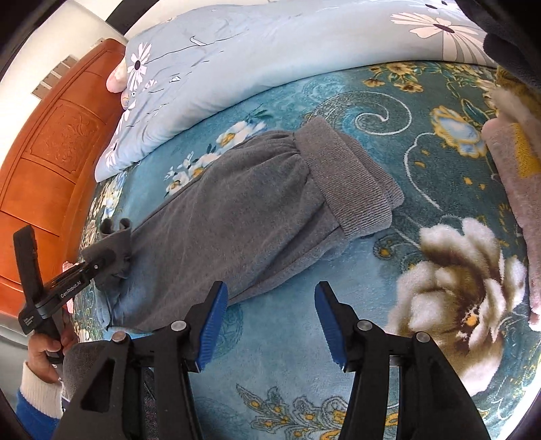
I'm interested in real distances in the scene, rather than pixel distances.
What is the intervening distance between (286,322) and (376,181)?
144 mm

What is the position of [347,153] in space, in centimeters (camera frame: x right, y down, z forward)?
(6.5, -6.7, 15.6)

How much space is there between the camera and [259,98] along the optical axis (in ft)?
1.030

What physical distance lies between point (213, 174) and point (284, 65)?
230 mm

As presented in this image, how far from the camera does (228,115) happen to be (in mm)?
343

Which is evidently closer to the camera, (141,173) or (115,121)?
(141,173)

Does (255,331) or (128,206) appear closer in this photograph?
(255,331)

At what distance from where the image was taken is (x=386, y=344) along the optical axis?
0.061 meters

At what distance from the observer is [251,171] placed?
19.5cm

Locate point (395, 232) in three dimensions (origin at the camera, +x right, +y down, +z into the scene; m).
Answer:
(0.109, -0.001, 0.157)

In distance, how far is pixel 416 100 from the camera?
0.175 metres

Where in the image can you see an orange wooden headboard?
(50, 152)

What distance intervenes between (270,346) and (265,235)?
0.349 ft

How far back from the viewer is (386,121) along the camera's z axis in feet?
0.624

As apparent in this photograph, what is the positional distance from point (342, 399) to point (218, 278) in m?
0.167

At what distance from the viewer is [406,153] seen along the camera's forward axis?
170 millimetres

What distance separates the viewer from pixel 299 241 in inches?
6.49

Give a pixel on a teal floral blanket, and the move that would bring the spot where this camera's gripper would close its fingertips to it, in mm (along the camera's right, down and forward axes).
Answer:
(388, 112), offset (145, -185, 62)

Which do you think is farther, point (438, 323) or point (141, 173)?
point (141, 173)
